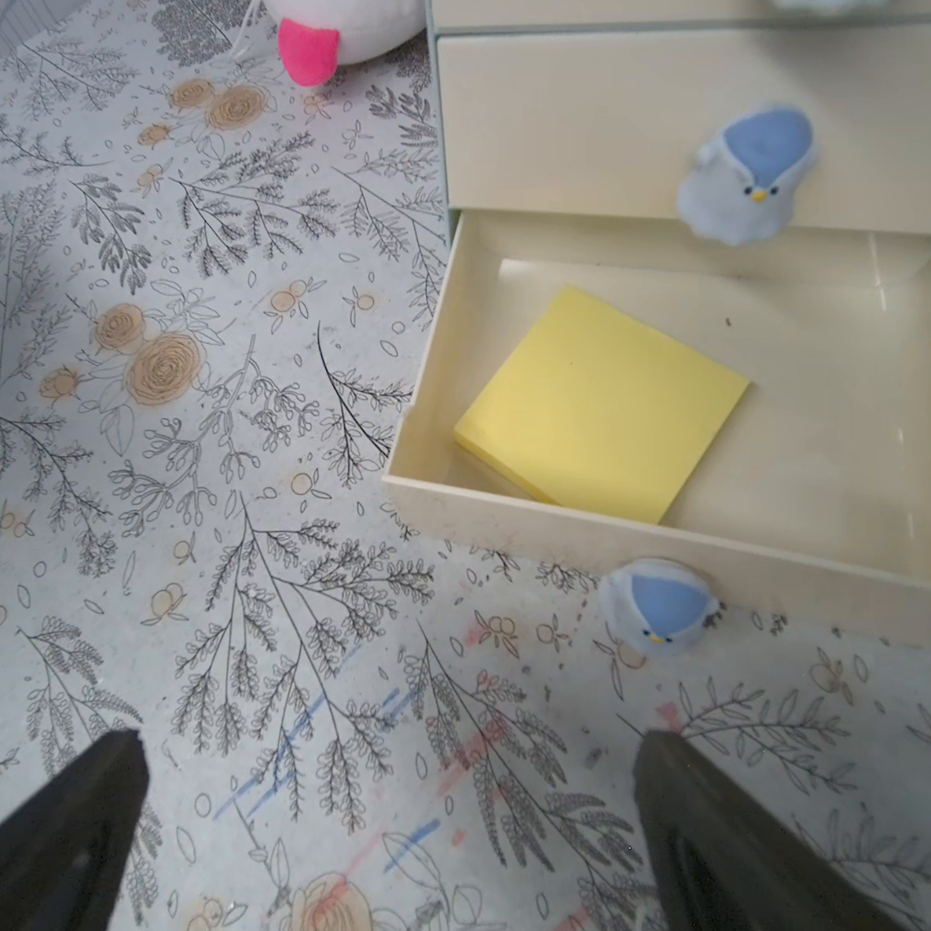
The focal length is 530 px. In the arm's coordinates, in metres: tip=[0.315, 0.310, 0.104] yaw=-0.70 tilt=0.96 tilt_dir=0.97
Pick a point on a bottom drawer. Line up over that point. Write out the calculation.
Bottom drawer: at (860, 510)
Where the gripper would land: (430, 762)
Gap right in the image ≈ 0.150 m
Gap up in the image ≈ 0.072 m
Image right, in the arm's axes = (cos(yaw), sin(yaw)) = (cos(-0.70), sin(-0.70)) = (0.765, -0.644)
Image up, in the arm's axes = (-sin(yaw), cos(yaw)) = (0.644, 0.765)
Move = gap right * image right + gap up * image up = 0.150 * (0.765, -0.644) + 0.072 * (0.644, 0.765) = (0.161, -0.042) m
Goal = tip + move = (0.315, 0.310) + (0.161, -0.042) = (0.476, 0.268) m
Length of the move = sqrt(0.161^2 + (-0.042)^2) = 0.166 m
Lined up before moving (within 0.02 m)? 0.166 >= 0.02, so no
